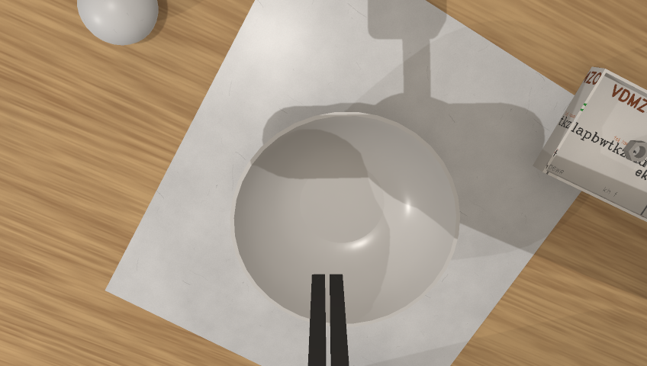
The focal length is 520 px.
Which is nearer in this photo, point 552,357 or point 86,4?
point 86,4

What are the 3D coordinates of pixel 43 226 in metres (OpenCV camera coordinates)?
(-0.244, 0.038, 0.458)

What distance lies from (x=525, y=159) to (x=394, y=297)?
0.161 m

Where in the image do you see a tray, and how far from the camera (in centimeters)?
(601, 142), 43.9 centimeters

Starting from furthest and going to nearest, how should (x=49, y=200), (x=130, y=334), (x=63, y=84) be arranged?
1. (x=130, y=334)
2. (x=49, y=200)
3. (x=63, y=84)

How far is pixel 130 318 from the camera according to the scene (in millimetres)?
485

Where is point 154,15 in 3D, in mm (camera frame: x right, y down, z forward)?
(-122, -121, 380)

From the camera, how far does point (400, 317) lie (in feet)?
1.600

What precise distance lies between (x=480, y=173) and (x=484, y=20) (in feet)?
0.410

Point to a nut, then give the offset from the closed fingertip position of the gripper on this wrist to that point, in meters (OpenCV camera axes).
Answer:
(631, 149), offset (0.253, -0.060, 0.305)

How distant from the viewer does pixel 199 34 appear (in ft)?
1.358

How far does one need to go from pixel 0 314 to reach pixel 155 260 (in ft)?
0.513

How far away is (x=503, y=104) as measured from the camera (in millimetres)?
432

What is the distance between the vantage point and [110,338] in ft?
1.610

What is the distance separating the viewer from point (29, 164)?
44.2 centimetres

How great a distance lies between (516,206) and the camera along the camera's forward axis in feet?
1.502

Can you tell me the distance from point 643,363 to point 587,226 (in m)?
0.160

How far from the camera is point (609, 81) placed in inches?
16.74

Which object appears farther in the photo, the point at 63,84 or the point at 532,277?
the point at 532,277
